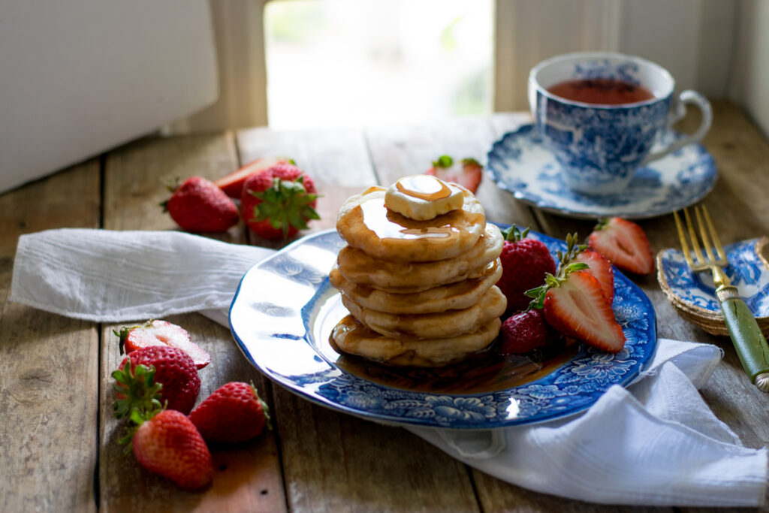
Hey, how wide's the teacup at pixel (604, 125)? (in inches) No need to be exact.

Approximately 4 in

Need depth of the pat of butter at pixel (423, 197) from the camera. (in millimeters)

Approximately 645 mm

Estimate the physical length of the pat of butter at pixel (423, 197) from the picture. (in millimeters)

Approximately 40 mm

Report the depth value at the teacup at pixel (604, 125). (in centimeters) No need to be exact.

Approximately 82 cm

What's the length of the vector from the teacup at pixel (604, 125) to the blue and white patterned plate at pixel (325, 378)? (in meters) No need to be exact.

Approximately 0.29 m

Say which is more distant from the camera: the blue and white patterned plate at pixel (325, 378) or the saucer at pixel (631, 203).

The saucer

